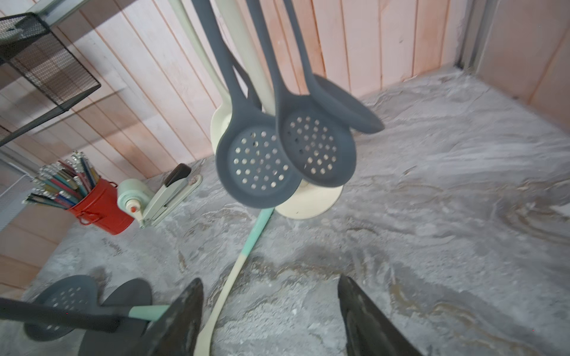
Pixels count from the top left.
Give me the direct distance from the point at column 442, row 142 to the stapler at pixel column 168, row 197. Approximately 55.2 centimeters
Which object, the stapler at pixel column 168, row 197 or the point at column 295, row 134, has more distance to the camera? The stapler at pixel column 168, row 197
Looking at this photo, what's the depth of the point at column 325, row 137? Approximately 22.7 centimeters
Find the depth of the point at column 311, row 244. Approximately 29.7 centimeters
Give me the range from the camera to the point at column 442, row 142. Approximately 31.6 centimeters
